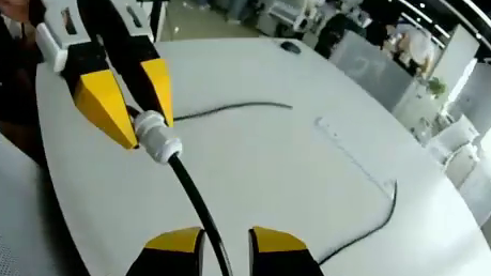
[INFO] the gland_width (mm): 19
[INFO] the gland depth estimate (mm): 122
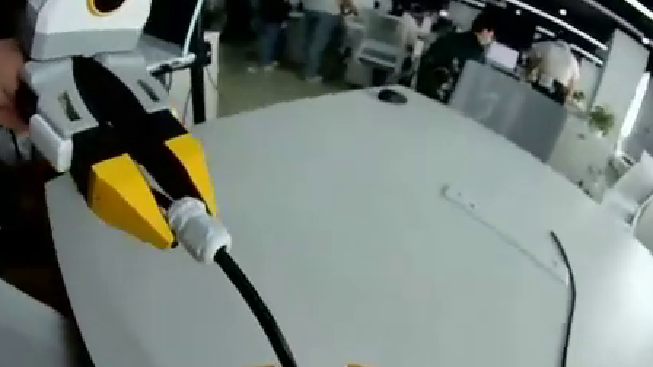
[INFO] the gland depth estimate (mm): 123
